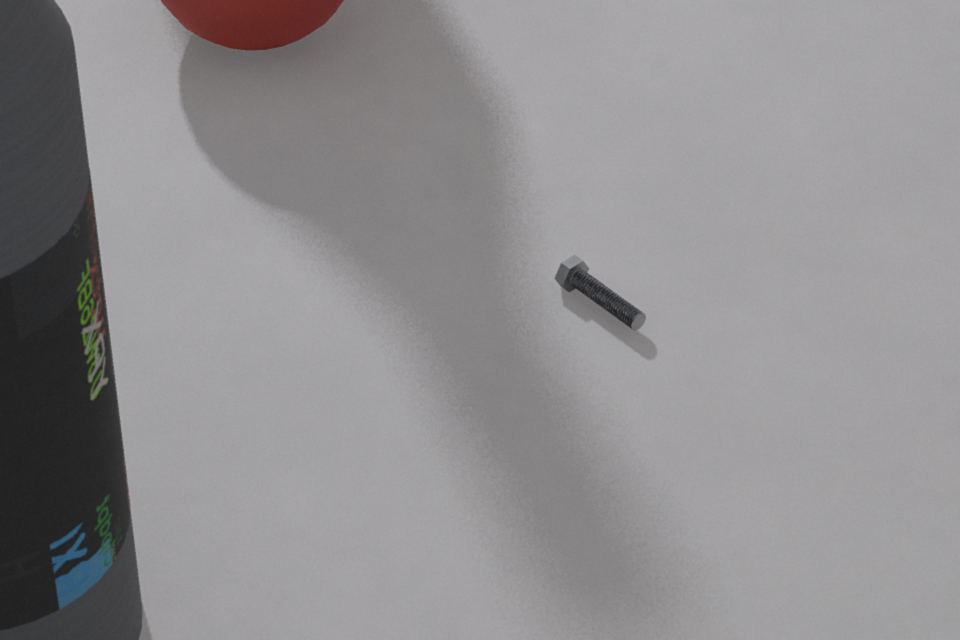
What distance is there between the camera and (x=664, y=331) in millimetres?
829

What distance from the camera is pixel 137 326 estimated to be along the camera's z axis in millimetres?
831

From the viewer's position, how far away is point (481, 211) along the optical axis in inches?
34.19

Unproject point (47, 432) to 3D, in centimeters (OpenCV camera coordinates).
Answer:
(-10.0, 2.6, 66.0)

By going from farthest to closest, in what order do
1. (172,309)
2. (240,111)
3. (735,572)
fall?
(240,111) > (172,309) > (735,572)

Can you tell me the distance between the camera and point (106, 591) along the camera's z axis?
0.71 metres

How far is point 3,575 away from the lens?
68.0 centimetres

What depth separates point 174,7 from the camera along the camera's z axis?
904mm

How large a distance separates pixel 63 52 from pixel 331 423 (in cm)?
21.0

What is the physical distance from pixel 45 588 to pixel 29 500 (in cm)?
3.1

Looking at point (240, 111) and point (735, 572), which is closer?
point (735, 572)

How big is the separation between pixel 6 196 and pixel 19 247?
1.5 cm

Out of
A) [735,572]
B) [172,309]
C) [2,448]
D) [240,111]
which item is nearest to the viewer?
[2,448]

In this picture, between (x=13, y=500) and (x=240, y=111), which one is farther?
(x=240, y=111)

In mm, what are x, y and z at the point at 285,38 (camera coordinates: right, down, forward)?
(-62, -90, 907)

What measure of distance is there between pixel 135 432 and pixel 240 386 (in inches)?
1.33

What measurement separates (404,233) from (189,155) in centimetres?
7.7

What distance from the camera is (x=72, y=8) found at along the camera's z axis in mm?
944

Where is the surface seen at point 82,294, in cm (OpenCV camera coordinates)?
(-9.1, -0.6, 65.0)

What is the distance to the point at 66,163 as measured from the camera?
62.4 centimetres

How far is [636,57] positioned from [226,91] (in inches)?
5.23

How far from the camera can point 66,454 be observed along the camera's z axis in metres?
0.67
